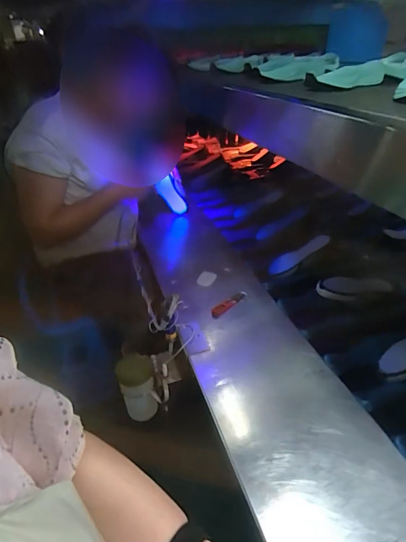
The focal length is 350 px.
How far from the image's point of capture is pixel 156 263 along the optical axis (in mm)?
1137

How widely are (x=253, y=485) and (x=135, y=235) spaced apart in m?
0.849

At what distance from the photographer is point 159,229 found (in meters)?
1.166

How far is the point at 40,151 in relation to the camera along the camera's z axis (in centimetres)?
86.1

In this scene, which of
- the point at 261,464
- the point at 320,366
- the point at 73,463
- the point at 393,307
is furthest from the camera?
the point at 393,307

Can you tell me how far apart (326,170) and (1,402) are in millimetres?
548

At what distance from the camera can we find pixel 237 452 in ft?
1.694

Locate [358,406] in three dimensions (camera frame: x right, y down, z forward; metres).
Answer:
(0.255, 0.222, 0.573)

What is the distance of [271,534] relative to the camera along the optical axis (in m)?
0.429

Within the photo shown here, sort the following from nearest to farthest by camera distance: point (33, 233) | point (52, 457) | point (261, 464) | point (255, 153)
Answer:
point (52, 457) < point (261, 464) < point (33, 233) < point (255, 153)

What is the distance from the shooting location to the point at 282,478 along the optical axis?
0.482 m

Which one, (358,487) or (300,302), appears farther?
(300,302)

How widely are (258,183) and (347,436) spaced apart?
1.211 metres

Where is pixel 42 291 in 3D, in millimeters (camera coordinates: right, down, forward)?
(-519, 67, 1131)

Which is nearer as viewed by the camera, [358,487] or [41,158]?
[358,487]

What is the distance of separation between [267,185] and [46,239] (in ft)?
3.043

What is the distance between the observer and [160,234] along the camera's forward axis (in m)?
1.159

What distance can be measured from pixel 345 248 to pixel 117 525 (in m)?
0.938

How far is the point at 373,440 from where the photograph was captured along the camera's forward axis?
0.520 meters

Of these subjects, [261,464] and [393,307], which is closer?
[261,464]

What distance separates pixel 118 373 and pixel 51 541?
1.682ft

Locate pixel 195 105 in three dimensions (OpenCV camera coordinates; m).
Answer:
(-0.021, -0.455, 0.962)

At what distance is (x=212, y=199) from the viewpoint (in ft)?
4.593
